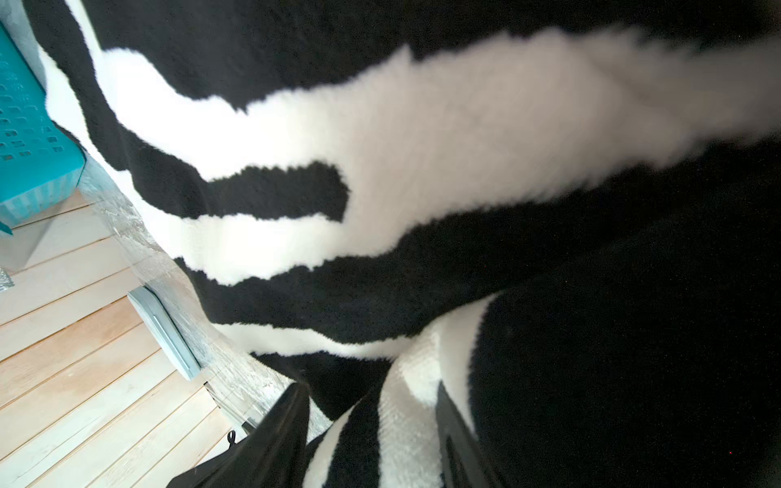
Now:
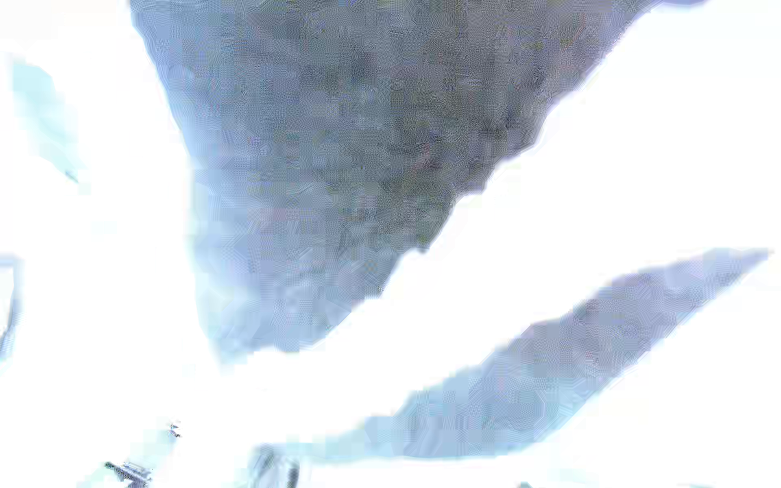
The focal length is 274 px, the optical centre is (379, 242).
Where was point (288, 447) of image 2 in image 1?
moved
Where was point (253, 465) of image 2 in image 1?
moved
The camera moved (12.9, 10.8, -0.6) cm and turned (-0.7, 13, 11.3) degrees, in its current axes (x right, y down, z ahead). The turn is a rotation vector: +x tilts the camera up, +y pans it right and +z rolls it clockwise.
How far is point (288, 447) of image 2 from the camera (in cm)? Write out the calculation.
Same point in image 1: it moved, so can't triangulate
Depth by eye ≈ 7.1 cm
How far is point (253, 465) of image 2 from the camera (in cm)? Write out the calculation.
Same point in image 1: it moved, so can't triangulate
Depth by eye ≈ 6.0 cm
